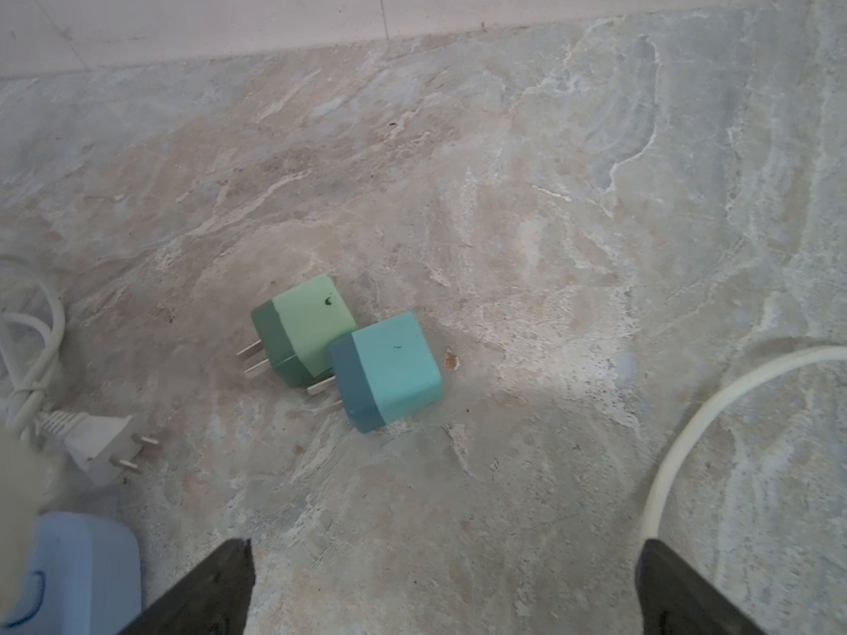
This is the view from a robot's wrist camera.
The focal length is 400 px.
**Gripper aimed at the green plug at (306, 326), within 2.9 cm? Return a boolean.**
false

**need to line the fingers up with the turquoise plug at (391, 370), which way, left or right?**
left

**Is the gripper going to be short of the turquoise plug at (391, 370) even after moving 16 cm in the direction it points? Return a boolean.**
false

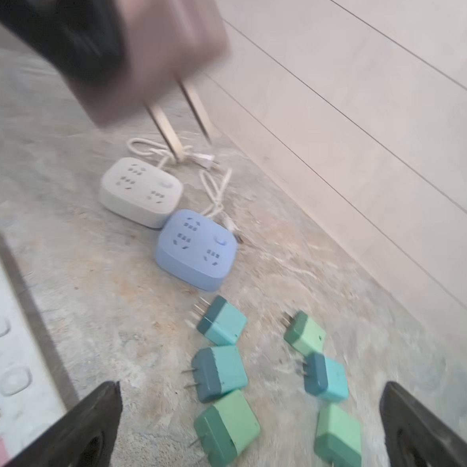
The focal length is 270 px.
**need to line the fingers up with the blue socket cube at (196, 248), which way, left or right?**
left

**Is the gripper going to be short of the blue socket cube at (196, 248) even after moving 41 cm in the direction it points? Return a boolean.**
false

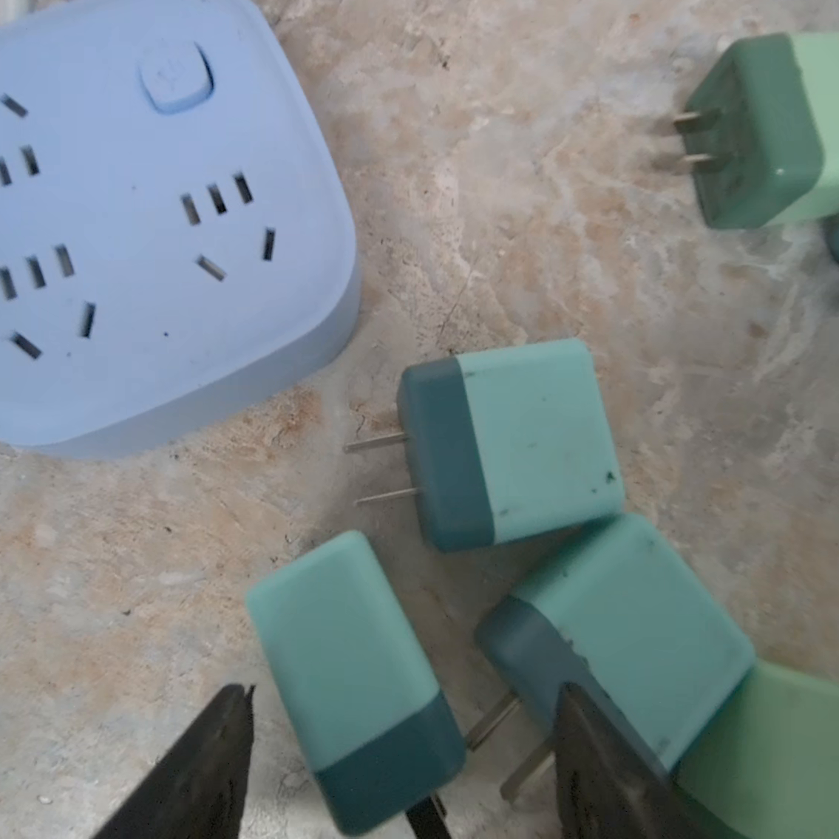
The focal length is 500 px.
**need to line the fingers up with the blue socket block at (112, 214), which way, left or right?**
left

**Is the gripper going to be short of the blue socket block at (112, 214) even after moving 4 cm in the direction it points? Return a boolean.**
true

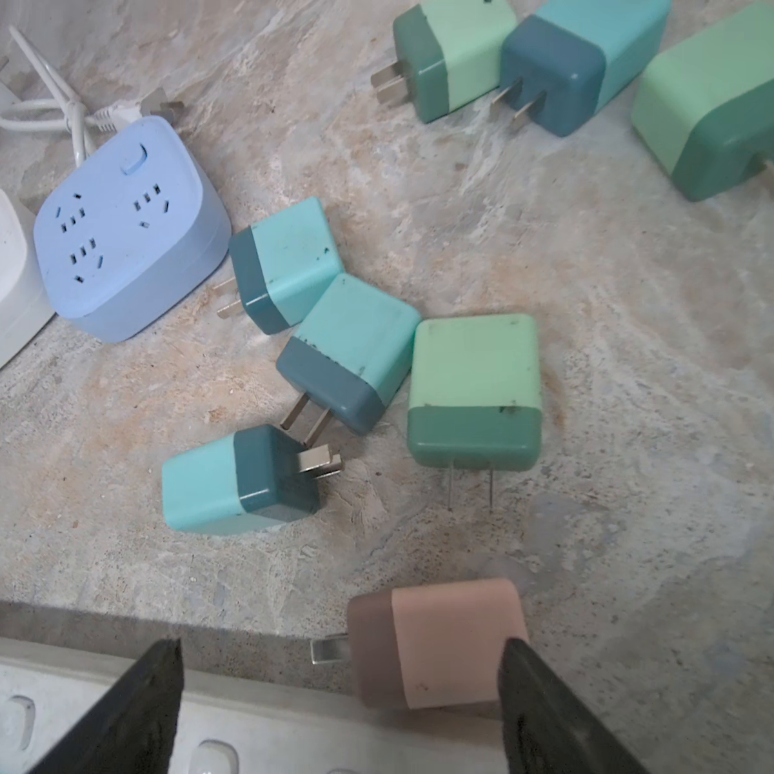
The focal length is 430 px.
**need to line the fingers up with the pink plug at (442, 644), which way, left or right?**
right

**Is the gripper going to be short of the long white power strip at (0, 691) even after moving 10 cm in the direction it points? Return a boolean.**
false

